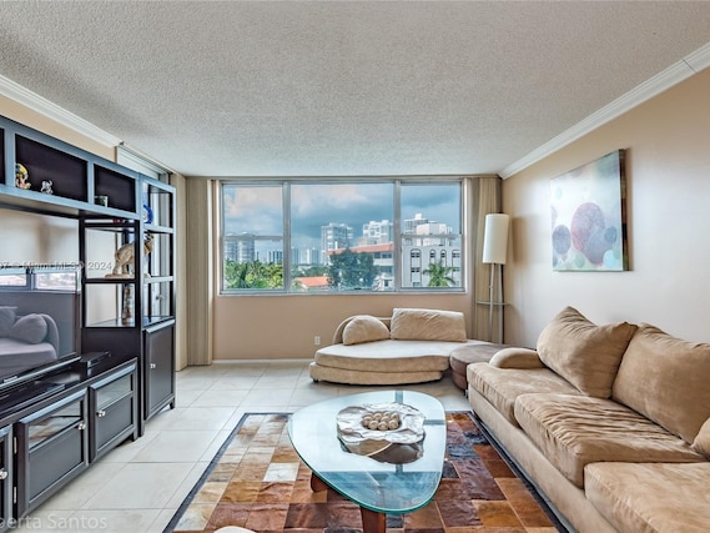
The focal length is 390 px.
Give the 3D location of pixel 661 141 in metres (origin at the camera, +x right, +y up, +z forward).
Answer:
(1.99, 0.81, 2.55)

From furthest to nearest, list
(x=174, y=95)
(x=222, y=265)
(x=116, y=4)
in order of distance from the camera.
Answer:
1. (x=222, y=265)
2. (x=174, y=95)
3. (x=116, y=4)

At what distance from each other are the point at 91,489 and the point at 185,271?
3.10m

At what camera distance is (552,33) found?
6.34ft

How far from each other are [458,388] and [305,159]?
2.89 metres

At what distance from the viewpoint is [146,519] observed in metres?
1.98

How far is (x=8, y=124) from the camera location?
1896 millimetres

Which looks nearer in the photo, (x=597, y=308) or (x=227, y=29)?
(x=227, y=29)

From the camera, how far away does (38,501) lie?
1965mm

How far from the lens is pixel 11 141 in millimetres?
1923

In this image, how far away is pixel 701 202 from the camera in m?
2.27

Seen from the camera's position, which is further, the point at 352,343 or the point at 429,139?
the point at 352,343

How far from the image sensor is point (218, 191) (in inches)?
204

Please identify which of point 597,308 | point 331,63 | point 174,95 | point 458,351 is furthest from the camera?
point 458,351

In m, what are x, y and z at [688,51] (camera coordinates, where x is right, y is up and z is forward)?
(1.82, 1.18, 2.15)

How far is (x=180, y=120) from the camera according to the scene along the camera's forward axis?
3.03 m

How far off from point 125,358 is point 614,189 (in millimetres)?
3858

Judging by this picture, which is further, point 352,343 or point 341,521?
point 352,343

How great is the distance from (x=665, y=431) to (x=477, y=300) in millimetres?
3198

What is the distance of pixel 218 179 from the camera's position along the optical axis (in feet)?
16.6

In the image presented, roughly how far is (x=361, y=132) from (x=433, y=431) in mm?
2416

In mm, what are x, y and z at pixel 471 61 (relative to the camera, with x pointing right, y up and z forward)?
(653, 1154, 2195)

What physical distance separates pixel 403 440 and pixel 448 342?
105 inches
